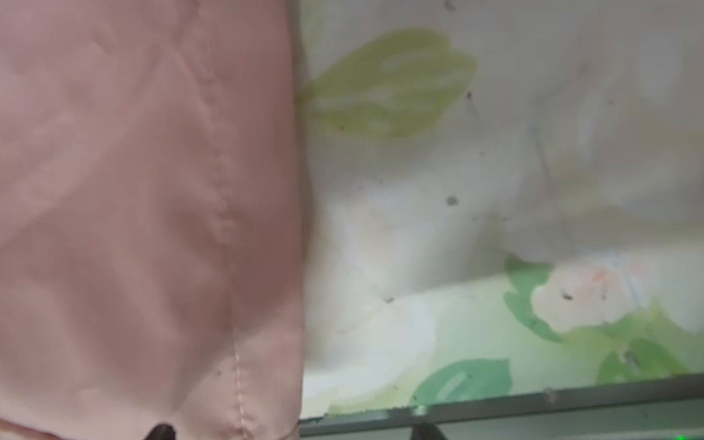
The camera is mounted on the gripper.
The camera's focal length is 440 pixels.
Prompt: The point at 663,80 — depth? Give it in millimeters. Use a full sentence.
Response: Measured from the camera, the point at 663,80 is 92 millimeters away.

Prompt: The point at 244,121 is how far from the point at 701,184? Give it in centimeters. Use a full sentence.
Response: In the real scene, the point at 701,184 and the point at 244,121 are separated by 9.8 centimeters, point to point.

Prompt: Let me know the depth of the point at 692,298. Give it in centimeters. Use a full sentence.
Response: The distance from the camera to the point at 692,298 is 11.9 centimeters.

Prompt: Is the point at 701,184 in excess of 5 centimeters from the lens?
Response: yes

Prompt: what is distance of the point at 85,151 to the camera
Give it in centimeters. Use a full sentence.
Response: The camera sees the point at 85,151 at a depth of 9.5 centimeters.

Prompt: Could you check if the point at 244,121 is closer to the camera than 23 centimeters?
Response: yes

